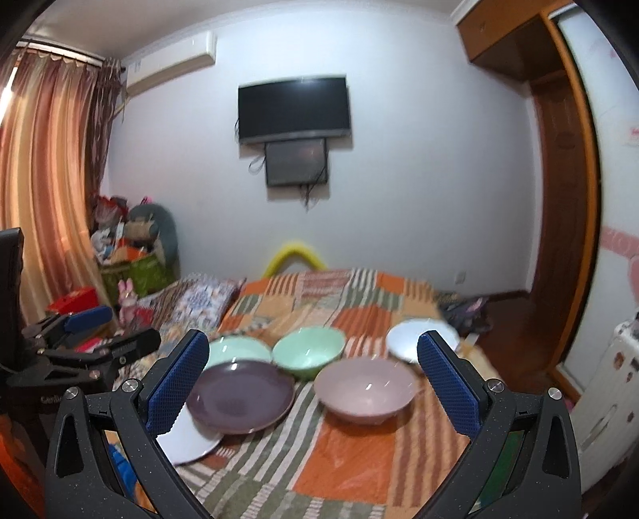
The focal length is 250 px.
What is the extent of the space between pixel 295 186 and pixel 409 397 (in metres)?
1.459

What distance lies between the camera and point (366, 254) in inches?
65.49

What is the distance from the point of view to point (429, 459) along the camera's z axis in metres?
0.219

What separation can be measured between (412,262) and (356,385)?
4.788 ft

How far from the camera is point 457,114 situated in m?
1.326

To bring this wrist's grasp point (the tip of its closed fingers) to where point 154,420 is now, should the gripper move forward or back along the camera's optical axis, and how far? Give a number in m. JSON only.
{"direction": "back", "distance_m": 0.070}

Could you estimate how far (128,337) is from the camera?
0.120 metres

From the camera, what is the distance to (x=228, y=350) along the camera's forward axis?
541 millimetres

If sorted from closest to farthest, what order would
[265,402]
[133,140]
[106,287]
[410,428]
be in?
[410,428]
[265,402]
[106,287]
[133,140]

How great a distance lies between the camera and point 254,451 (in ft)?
0.887

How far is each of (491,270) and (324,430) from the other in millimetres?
2026

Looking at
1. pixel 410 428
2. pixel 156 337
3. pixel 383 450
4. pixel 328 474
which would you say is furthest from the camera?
pixel 410 428

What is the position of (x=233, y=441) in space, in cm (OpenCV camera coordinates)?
(-11.9, 26.5, 28.8)

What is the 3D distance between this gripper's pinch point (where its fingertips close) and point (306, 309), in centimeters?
64.2

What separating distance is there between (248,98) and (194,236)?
105.9 cm

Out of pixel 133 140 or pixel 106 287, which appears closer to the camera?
pixel 106 287

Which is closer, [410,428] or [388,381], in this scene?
[410,428]

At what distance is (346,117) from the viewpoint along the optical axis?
52.81 inches

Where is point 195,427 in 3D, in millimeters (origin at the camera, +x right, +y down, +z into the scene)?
(-195, 269, 312)

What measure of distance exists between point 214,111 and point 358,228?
1.330 m

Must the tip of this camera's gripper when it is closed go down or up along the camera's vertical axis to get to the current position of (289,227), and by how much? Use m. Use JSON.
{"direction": "up", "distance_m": 0.289}

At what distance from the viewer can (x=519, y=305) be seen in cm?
160.3

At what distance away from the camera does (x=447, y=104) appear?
4.300 ft

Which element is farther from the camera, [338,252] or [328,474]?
[338,252]

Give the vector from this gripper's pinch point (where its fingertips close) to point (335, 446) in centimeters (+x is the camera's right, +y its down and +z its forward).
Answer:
(3.0, 20.9, 14.0)

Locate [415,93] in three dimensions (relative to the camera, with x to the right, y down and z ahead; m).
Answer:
(0.718, -1.203, 1.308)

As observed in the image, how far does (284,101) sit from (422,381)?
1.609 meters
